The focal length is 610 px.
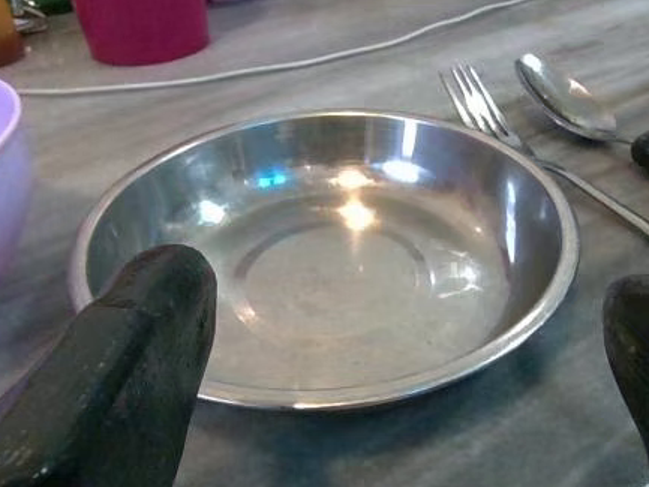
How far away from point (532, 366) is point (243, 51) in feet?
1.070

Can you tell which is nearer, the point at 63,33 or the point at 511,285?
the point at 511,285

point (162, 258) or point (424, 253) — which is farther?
point (424, 253)

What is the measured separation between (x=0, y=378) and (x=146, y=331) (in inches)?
5.76

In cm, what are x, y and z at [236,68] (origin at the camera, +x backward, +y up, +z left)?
(-40.3, 11.5, 5.7)

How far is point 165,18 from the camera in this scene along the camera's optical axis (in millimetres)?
411

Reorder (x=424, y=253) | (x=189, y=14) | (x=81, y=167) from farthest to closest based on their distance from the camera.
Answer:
(x=189, y=14) > (x=81, y=167) > (x=424, y=253)

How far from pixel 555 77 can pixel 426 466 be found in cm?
22.6

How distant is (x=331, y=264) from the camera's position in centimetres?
22.0

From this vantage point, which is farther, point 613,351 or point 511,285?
point 511,285

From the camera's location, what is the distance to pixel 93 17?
40.5 centimetres

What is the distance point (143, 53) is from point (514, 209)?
11.80 inches

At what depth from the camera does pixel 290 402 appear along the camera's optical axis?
5.44 inches

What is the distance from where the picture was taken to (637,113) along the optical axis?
31.3 cm

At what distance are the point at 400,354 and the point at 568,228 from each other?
6.4 cm

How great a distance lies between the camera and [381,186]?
24.4 cm

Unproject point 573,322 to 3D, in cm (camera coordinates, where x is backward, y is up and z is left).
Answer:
(-19.0, -2.6, -8.0)

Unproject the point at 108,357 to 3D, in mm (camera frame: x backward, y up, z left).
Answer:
(-67, -12, 23)

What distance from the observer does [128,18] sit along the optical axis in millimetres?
403

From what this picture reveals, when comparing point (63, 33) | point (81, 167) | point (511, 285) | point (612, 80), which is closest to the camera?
point (511, 285)

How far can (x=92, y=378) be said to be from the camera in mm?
65

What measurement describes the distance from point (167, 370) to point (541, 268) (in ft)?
0.446

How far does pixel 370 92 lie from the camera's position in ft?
1.166
